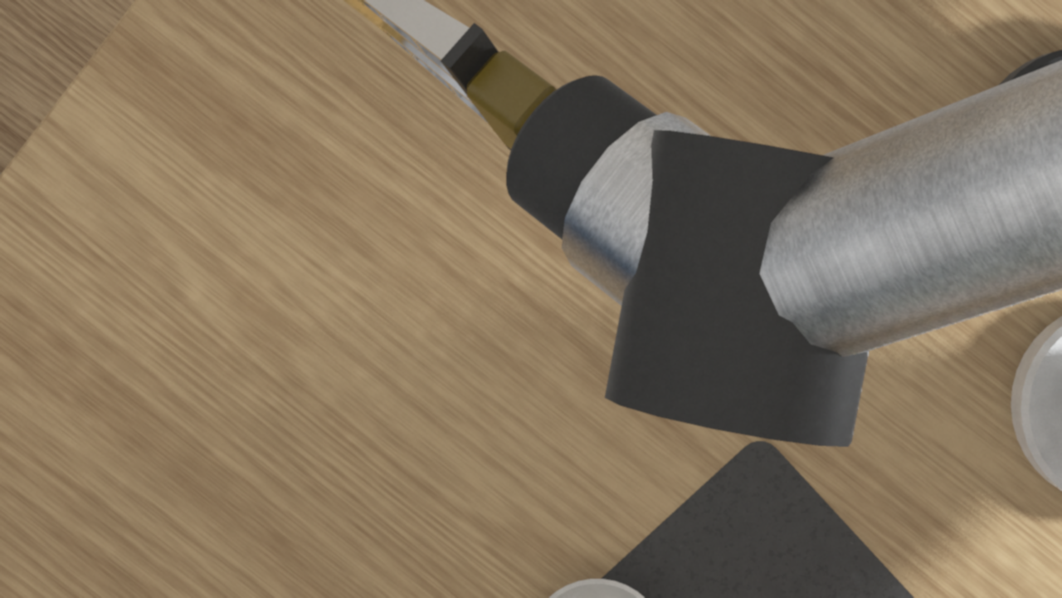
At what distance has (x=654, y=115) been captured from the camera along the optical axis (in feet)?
2.80

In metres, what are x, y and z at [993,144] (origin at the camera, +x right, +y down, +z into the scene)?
(0.159, -0.053, 0.713)

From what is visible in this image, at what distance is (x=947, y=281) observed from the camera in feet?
2.42

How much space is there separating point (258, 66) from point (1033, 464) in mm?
544

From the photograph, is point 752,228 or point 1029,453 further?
point 1029,453

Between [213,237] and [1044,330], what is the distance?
0.52 metres

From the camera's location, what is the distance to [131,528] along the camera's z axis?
1.31m

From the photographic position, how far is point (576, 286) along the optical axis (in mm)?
1303

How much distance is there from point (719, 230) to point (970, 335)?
1.851 feet

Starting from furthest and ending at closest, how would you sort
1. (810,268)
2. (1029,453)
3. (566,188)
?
1. (1029,453)
2. (566,188)
3. (810,268)

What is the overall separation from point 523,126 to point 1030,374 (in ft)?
1.76

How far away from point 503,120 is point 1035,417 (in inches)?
21.38

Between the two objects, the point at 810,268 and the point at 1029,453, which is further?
the point at 1029,453

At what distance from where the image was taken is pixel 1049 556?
1310 mm

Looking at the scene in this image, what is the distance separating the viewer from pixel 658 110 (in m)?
1.30

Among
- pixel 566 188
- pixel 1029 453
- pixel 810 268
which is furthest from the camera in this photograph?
pixel 1029 453

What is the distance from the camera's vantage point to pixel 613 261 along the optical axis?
0.82m

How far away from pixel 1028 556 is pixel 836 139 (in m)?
0.29

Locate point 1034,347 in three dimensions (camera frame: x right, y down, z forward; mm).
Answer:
(312, 30, 1288)

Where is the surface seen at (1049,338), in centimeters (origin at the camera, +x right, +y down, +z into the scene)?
(31.8, 2.4, 127.2)

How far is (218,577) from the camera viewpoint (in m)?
1.31

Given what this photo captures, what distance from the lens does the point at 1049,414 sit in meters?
1.27

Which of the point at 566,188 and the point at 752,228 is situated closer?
the point at 752,228
